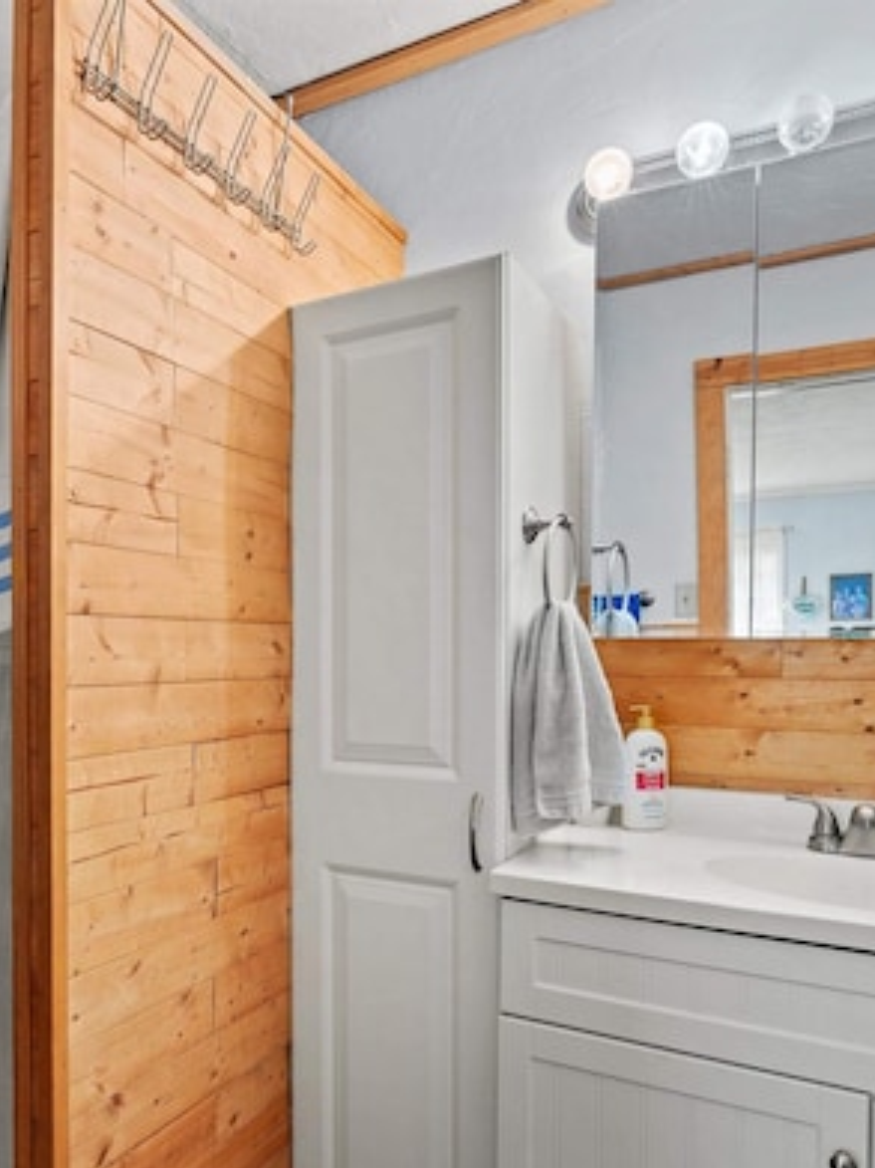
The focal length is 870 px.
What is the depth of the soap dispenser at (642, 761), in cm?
162.9
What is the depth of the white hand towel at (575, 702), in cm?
140.7
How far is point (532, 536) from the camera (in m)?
1.510
